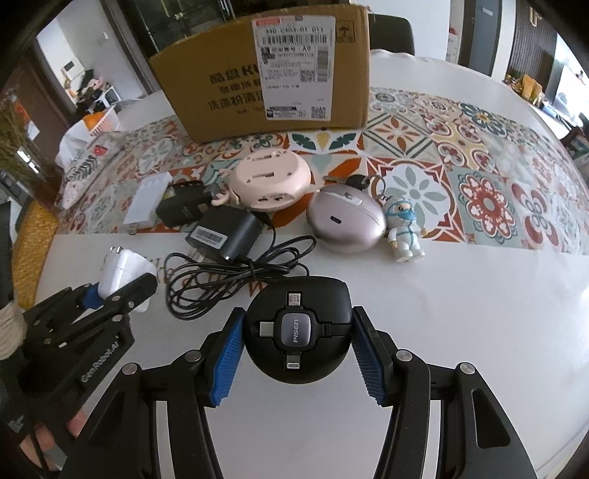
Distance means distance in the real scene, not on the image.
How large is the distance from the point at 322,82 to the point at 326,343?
22.7cm

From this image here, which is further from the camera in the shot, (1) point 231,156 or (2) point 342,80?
(1) point 231,156

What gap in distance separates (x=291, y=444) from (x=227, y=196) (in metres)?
0.203

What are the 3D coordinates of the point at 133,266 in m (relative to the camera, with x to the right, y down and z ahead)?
(-0.127, 0.010, 0.142)

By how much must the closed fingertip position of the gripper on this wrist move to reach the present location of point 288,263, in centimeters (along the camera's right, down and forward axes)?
(-0.8, -3.0, 3.5)

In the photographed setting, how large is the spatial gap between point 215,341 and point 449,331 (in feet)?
0.521

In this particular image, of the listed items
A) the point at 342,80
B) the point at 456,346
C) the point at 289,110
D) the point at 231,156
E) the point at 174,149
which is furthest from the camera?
the point at 174,149

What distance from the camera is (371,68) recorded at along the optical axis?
331 mm

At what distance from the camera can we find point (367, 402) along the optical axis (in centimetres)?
12.8

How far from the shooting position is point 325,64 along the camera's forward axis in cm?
15.9

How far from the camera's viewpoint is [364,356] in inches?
3.41

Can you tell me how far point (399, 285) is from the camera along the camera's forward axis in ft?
0.522

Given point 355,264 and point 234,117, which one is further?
point 234,117

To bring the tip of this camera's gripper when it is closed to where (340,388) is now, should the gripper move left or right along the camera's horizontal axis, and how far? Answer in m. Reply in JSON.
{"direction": "right", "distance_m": 0.028}

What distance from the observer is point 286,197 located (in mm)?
176

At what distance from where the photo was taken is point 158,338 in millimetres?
170

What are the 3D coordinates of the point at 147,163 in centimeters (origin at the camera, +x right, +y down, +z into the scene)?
(-25.0, -15.1, 29.6)

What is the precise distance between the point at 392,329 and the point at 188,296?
0.170 metres

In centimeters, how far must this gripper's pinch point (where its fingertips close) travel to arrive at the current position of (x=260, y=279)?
4.9

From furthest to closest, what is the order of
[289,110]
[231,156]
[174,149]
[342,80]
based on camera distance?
[174,149] > [231,156] > [289,110] > [342,80]

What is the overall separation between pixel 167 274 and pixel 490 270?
302 mm

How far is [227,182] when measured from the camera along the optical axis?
0.234 meters

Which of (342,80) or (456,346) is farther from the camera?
(342,80)

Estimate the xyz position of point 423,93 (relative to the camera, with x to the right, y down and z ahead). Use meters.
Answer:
(0.216, -0.274, 0.272)

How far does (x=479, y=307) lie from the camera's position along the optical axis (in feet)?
0.450

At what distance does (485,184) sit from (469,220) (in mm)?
70

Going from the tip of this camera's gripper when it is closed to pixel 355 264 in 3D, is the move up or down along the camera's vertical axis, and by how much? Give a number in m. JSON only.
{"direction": "up", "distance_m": 0.029}
